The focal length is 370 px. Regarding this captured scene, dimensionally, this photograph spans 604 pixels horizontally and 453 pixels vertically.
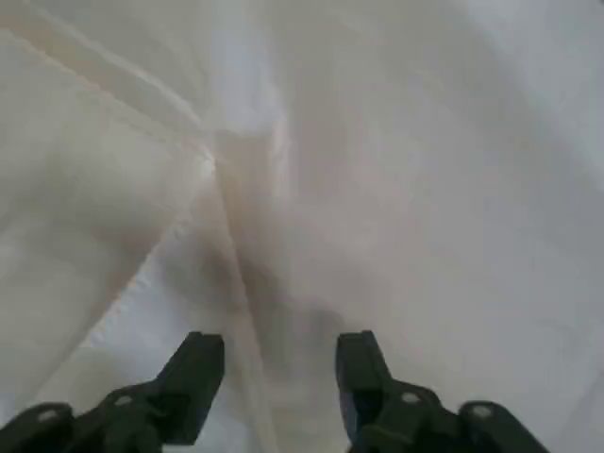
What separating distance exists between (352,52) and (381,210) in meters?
0.087

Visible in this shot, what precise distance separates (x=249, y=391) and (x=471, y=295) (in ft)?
0.457

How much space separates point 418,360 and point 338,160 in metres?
0.125

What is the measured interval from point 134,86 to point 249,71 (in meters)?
0.058

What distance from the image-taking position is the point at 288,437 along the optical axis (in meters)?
0.207

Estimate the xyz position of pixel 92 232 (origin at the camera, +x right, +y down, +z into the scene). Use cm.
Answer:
(-10.8, 0.1, 18.3)

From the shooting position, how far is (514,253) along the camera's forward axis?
21.7cm

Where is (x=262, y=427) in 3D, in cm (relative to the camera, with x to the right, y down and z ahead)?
(-2.4, 11.1, 20.3)

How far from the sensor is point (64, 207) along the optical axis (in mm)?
181

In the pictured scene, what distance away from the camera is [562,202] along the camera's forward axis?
0.716 ft

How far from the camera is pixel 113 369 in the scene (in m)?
0.189

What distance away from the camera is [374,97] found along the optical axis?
0.198m

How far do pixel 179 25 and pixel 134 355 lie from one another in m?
0.171

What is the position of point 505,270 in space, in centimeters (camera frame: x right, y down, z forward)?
(12.0, 2.4, 21.7)

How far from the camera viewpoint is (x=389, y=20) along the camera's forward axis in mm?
195

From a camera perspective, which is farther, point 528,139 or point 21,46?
point 528,139

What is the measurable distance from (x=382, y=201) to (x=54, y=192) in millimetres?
169

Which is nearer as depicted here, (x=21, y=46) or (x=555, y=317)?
(x=21, y=46)

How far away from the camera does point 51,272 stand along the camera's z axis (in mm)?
182

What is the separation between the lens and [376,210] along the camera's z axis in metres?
0.203
